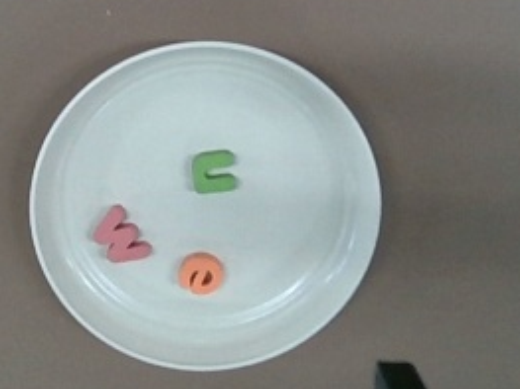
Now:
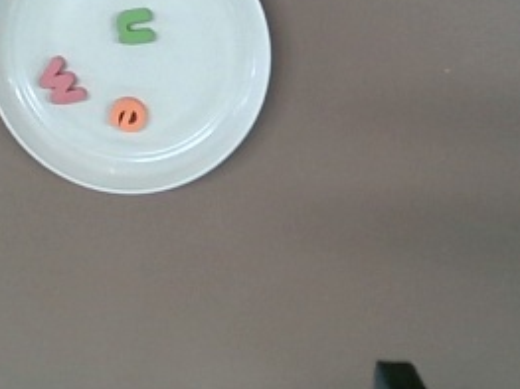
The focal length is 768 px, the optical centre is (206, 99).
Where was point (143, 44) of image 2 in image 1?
[222, 192]
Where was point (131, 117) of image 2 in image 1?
[205, 277]
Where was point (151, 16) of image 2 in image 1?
[233, 160]
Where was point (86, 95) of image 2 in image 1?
[150, 251]
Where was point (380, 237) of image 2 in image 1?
out of view
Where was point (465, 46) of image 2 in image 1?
out of view
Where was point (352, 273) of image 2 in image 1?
out of view
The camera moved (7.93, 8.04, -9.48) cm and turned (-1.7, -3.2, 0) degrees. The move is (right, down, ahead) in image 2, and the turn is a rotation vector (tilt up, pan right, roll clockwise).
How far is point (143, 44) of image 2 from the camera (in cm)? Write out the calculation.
Match in image 1: (222, 192)
Lens distortion: small
Corrected for the turn = (222, 192) rotated by (1.7, 3.2, 0) degrees = (265, 169)
Shift in y = 169 − 44 = 125 px
Pixels from centre = 169 − 99 = 70 px
Depth = (focal length × move down − pixels from centre × move ahead) / shift = (768 × 8.04 − 70 × (-9.48)) / 125 = (6174.72 − (-663.6)) / 125 = 6838.32 / 125 = 54.7 cm
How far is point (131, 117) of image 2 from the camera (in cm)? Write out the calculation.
Match in image 1: (205, 277)
Lens distortion: small
Corrected for the turn = (205, 277) rotated by (1.7, 3.2, 0) degrees = (248, 253)
Shift in y = 253 − 117 = 136 px
Pixels from centre = 253 − 99 = 154 px
Depth = (focal length × move down − pixels from centre × move ahead) / shift = (768 × 8.04 − 154 × (-9.48)) / 136 = (6174.72 − (-1459.92)) / 136 = 7634.64 / 136 = 56.1 cm
